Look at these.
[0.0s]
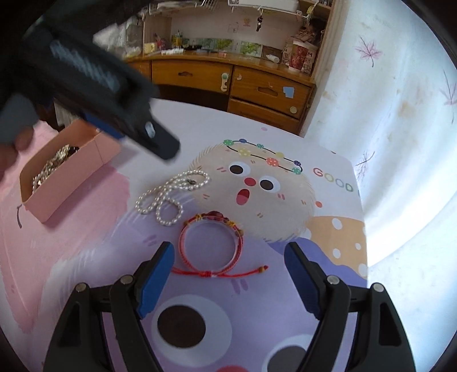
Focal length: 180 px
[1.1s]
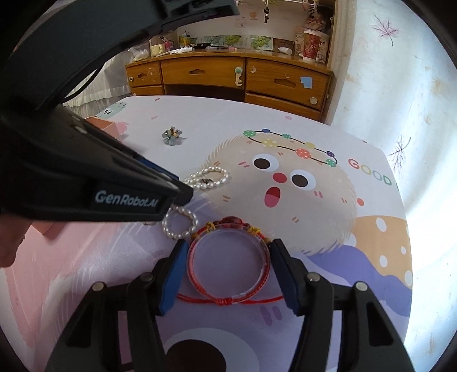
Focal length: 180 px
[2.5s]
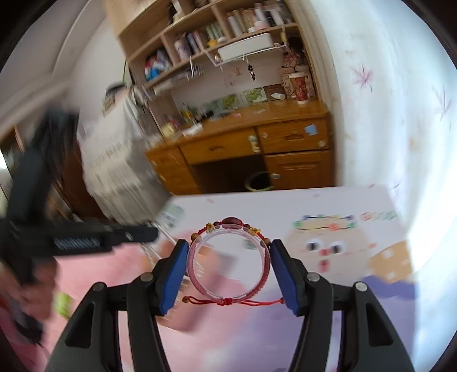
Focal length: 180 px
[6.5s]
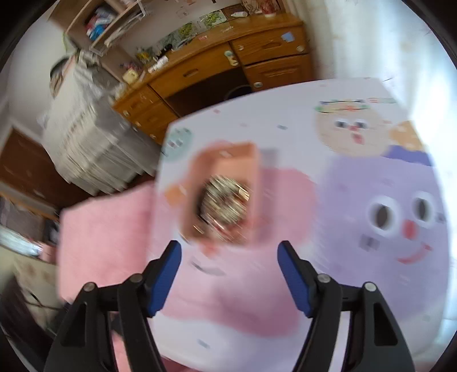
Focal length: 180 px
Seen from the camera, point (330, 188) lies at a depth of ten inches.
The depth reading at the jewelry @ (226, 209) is eleven inches.
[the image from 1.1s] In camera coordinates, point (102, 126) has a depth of eight inches.
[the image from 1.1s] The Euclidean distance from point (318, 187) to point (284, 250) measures four inches.
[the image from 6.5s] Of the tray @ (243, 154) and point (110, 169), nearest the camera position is the tray @ (243, 154).
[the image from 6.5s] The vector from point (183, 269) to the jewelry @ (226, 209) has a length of six inches.
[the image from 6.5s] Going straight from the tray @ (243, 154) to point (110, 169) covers sixty inches.
